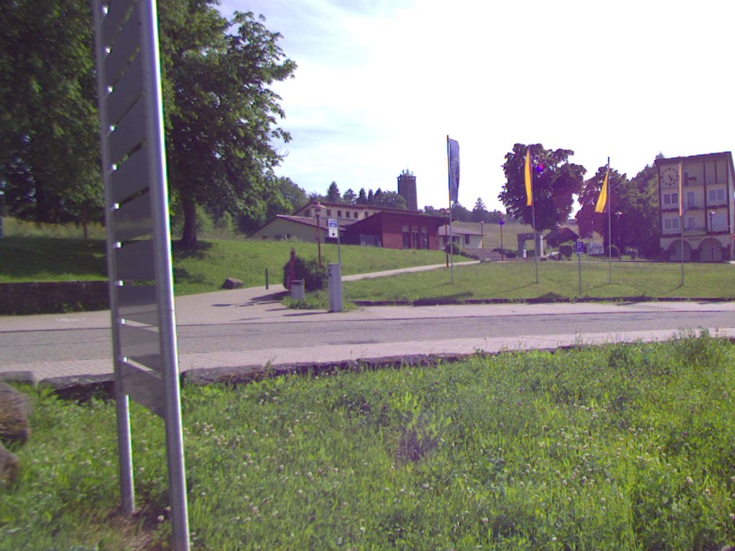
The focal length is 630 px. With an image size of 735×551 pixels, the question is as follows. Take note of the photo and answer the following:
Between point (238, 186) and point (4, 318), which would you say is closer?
point (4, 318)

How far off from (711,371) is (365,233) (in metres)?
69.6

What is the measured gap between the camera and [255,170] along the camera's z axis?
31.8m

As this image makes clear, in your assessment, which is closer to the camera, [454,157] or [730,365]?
[730,365]

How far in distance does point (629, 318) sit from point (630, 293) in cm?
1207

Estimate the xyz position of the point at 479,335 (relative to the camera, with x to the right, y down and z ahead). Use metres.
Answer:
(2.62, 1.34, 14.45)

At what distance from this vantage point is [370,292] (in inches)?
1099

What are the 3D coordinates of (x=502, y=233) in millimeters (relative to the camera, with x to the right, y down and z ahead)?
(13468, -4015, 61826)

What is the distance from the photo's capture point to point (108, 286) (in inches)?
855

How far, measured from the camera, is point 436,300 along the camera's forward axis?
27160mm

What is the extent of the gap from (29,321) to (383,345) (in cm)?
1058

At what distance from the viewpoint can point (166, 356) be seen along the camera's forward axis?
10.6 metres

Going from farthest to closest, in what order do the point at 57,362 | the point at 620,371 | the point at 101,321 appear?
the point at 101,321 > the point at 57,362 > the point at 620,371

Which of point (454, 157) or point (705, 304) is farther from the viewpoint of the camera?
point (454, 157)

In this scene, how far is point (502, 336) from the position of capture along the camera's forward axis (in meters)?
14.4

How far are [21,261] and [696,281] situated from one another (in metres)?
33.6

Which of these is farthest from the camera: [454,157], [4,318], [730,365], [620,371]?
[454,157]

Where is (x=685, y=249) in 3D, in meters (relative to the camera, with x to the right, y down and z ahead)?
(39.32, -3.14, 73.70)

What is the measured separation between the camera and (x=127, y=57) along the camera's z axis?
2794 millimetres

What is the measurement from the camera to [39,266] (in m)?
24.5

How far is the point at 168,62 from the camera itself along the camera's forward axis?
239cm

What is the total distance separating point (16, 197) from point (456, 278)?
54.3 metres

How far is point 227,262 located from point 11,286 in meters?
13.2
